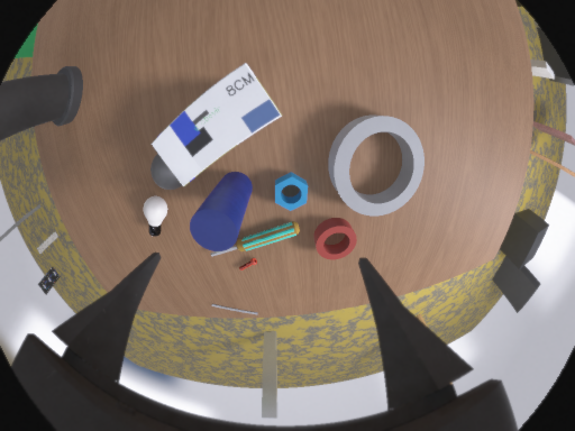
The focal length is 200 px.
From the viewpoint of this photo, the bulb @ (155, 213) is 0.184 meters away.
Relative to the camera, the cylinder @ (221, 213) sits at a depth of 0.123 meters.
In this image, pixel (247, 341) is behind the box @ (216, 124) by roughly 1.546 meters.
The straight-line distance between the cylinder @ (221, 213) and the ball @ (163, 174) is 0.082 meters.
